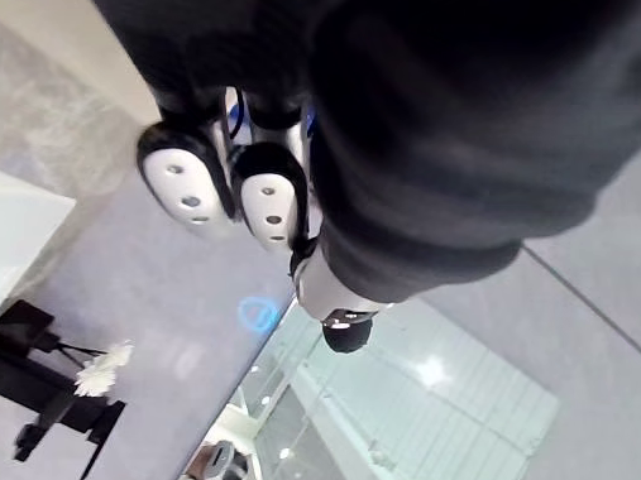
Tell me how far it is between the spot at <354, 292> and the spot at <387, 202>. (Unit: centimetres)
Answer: 3.1
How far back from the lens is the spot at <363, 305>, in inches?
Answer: 3.7
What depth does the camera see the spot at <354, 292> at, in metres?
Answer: 0.091
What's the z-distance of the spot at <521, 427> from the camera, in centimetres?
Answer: 79.6
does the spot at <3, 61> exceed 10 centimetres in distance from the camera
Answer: Yes.
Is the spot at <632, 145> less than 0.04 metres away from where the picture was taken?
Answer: No.
